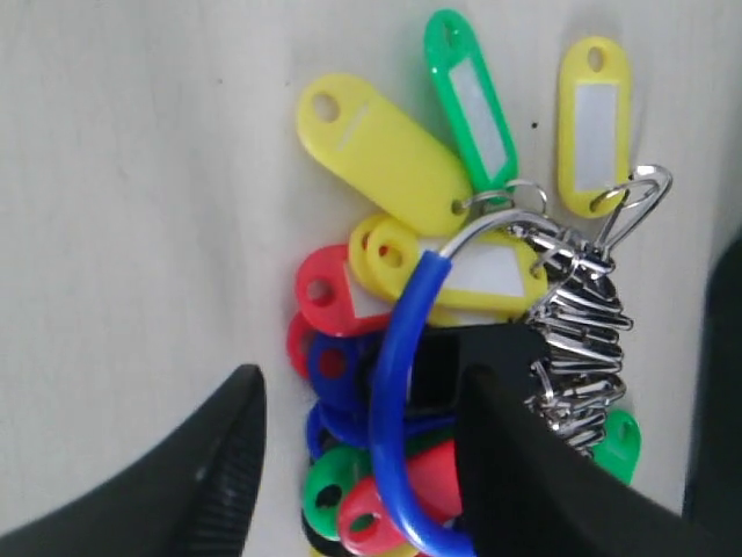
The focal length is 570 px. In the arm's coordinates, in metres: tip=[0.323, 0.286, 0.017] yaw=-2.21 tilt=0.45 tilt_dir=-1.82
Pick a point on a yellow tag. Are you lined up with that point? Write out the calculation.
Yellow tag: at (359, 136)
Spot straight below the gripper: (366, 407)
Error right in the image ≈ 0.003 m
Error up in the image ≈ 0.056 m
Image right, in the arm's axes = (cos(yaw), sin(yaw)) = (cos(-2.21), sin(-2.21)) = (-0.597, -0.803)
Image up, in the arm's axes = (-sin(yaw), cos(yaw)) = (0.803, -0.597)
Move = error right × image right + error up × image up = 0.003 × (-0.597, -0.803) + 0.056 × (0.803, -0.597) = (0.043, -0.036) m
Goal = tip + move = (0.323, 0.286) + (0.043, -0.036) = (0.366, 0.250) m
Length of the move = √(0.043² + (-0.036)²) = 0.056 m
Lined up (within 0.02 m)? 0.056 ≥ 0.02, so no
